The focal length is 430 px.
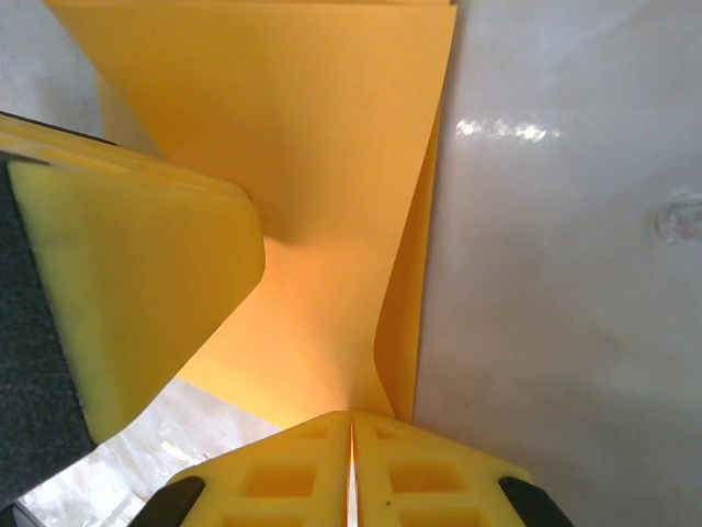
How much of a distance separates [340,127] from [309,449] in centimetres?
5.5

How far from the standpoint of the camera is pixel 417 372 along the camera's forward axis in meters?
0.08

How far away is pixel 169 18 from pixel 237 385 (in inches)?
3.41

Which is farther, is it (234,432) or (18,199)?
(234,432)

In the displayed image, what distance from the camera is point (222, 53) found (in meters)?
0.08

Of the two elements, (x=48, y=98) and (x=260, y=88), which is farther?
(x=48, y=98)

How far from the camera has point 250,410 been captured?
0.11 m

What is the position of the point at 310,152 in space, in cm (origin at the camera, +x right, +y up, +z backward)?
(-0.7, 2.1, -8.0)

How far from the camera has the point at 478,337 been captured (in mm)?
74

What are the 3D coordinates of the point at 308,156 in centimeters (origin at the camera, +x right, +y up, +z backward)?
(-0.8, 2.1, -8.0)

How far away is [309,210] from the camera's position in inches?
3.29

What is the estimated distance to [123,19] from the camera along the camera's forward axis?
9.5 cm

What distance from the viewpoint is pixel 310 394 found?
99 mm

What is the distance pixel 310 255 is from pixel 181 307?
31mm

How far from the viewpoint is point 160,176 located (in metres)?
0.07

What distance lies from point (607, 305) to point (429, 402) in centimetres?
3.7

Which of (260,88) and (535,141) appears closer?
(535,141)

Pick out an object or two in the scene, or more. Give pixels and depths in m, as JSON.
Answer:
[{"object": "paper", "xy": [318, 143], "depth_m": 0.078}]
